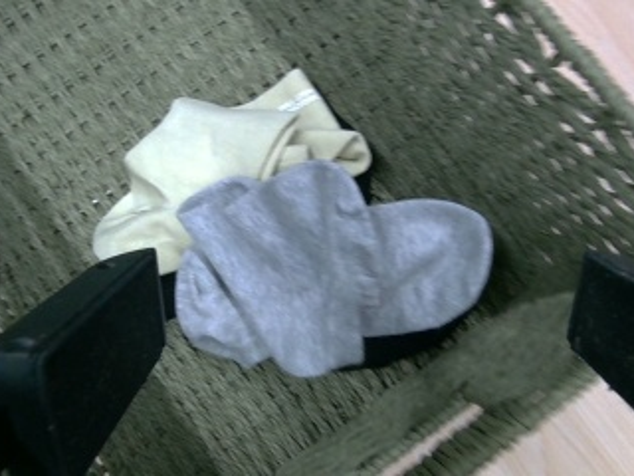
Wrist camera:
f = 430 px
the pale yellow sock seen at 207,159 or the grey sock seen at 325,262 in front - The grey sock.
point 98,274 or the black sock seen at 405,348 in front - Point 98,274.
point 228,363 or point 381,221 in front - Point 381,221.
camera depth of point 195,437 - 0.23 m.
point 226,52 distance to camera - 0.26 m.
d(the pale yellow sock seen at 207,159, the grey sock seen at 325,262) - 0.08 m.
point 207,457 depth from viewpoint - 0.23 m.
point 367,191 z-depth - 0.23 m.
